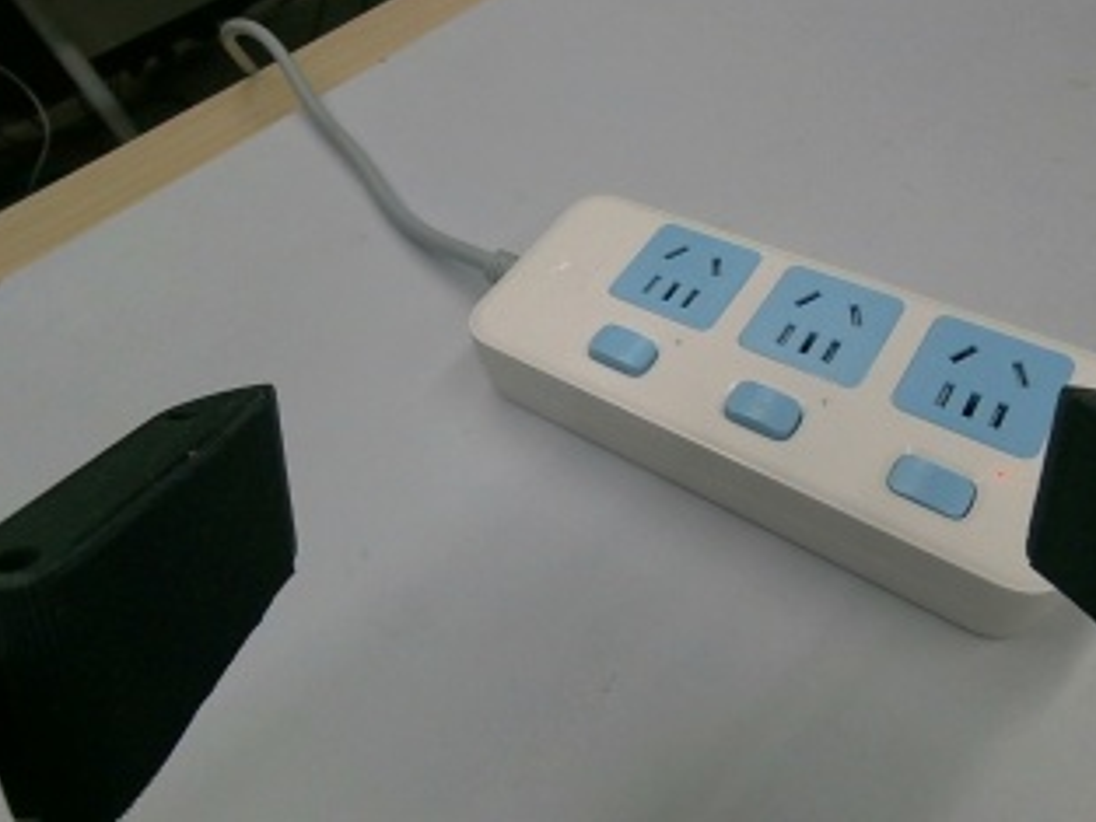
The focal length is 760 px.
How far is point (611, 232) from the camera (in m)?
0.238
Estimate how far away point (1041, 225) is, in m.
0.248
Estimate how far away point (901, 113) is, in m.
0.291
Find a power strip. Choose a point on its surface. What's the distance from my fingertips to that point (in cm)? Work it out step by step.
Where the fingertips would meet: at (673, 416), depth ≈ 11.2 cm
Power strip: at (838, 404), depth ≈ 18.8 cm
Ahead = object depth - fingertip depth = 18.8 - 11.2 = 7.6 cm
Right of the fingertips ≈ 4.7 cm
Down from the fingertips ≈ -0.2 cm
Distance = sqrt(ahead^2 + right^2 + down^2) = sqrt(7.6^2 + 4.7^2 + (-0.2)^2) = 8.9 cm
